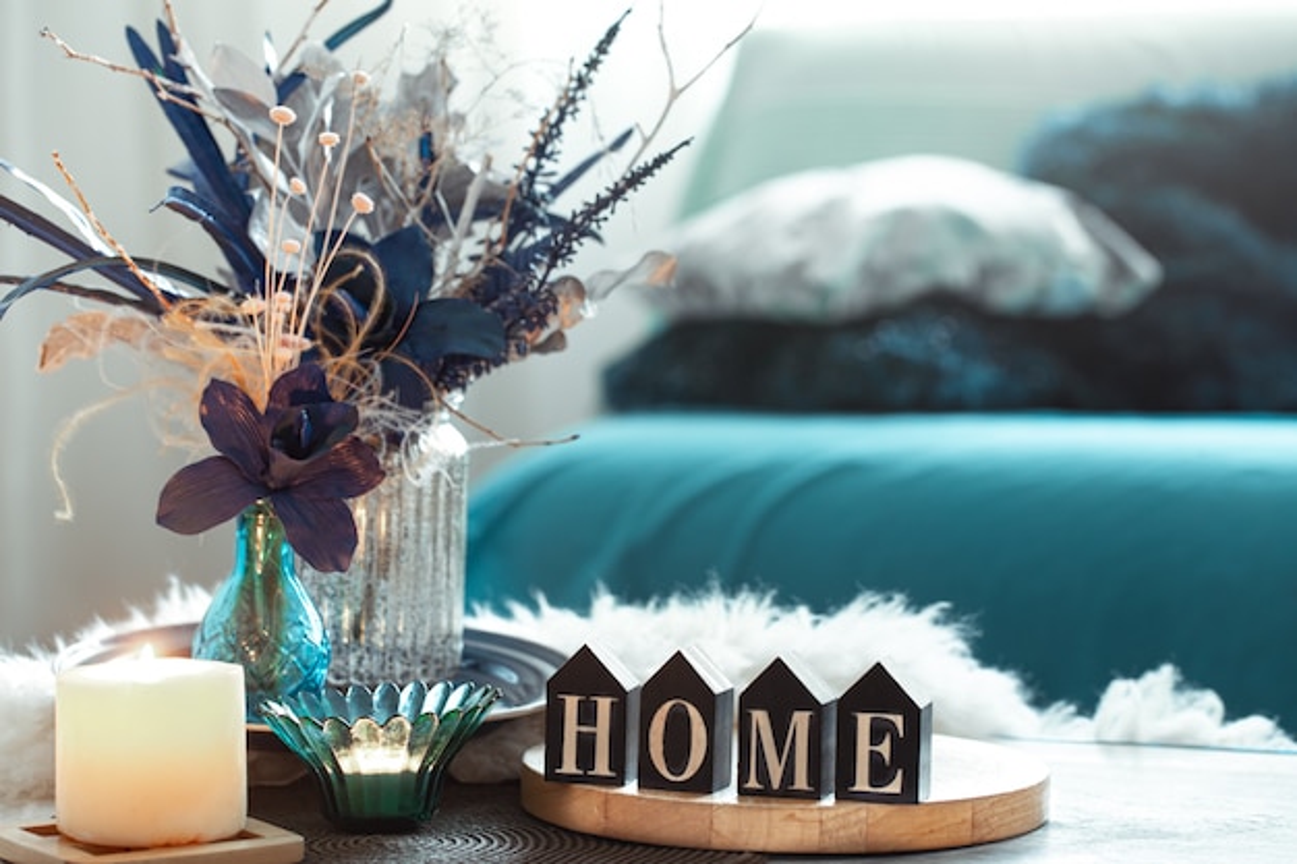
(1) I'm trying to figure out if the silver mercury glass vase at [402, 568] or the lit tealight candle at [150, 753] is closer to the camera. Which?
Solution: the lit tealight candle
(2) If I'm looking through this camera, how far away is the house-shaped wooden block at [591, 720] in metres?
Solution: 1.38 metres
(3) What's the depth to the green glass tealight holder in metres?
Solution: 1.36 metres
